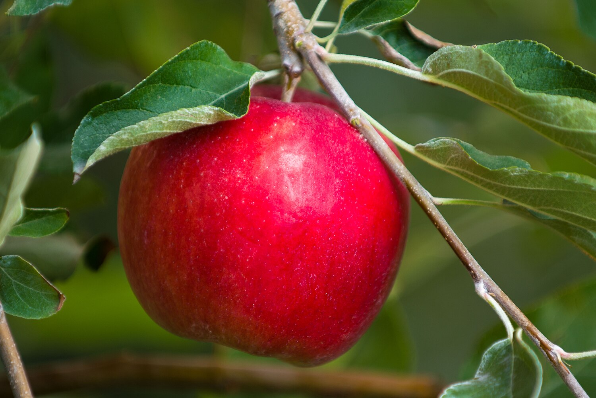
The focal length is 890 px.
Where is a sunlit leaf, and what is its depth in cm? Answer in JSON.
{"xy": [167, 103], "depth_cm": 23.6}
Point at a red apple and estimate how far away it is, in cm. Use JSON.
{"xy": [263, 230], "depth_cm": 23.2}
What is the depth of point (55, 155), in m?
0.314
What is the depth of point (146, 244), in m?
0.244
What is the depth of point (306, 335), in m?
0.245
